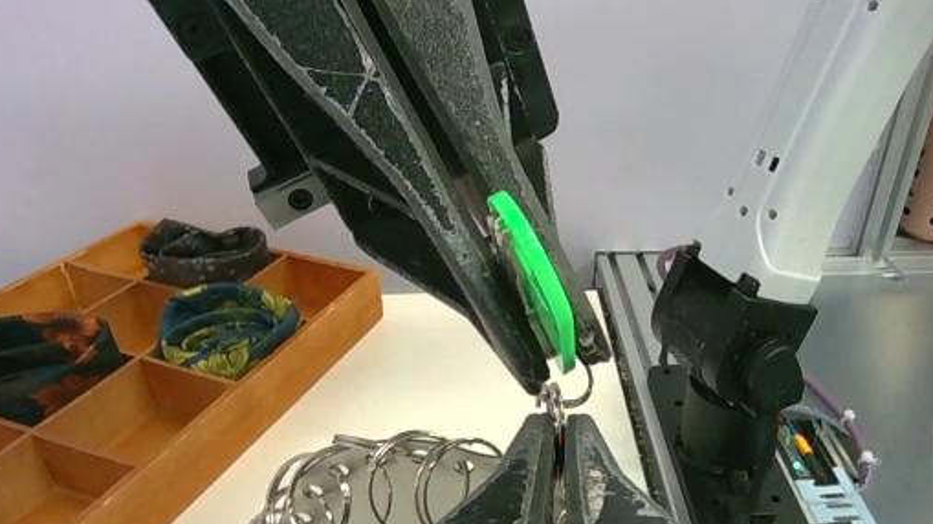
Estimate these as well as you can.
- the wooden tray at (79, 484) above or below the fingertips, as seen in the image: below
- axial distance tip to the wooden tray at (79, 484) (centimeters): 13.1
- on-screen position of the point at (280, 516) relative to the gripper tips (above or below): below
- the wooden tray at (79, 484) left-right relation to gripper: left
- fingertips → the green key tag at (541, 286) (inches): 2.4
